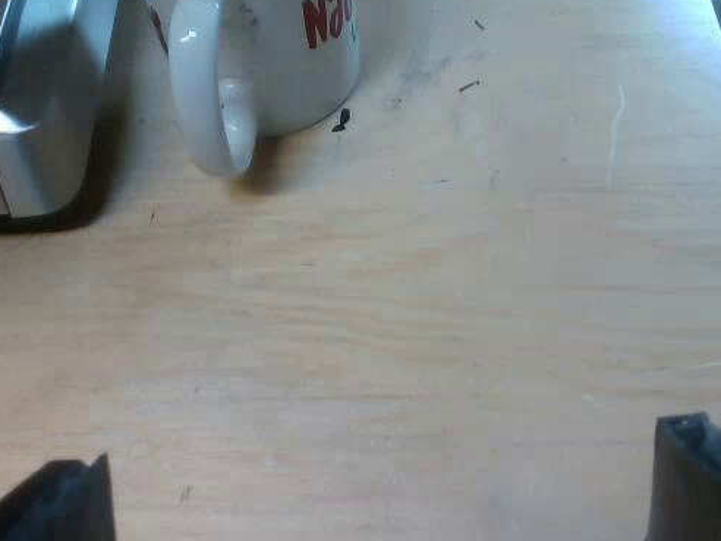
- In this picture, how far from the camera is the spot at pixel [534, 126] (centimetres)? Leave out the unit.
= 36.6
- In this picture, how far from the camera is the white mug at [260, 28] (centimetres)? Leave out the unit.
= 32.4
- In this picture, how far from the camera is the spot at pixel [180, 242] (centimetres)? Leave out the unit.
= 34.9
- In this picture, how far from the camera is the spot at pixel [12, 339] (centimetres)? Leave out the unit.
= 33.0
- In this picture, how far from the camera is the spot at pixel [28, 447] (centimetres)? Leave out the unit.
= 30.5
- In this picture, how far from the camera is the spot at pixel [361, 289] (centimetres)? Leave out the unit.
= 33.0
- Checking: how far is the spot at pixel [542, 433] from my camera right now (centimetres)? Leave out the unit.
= 29.2
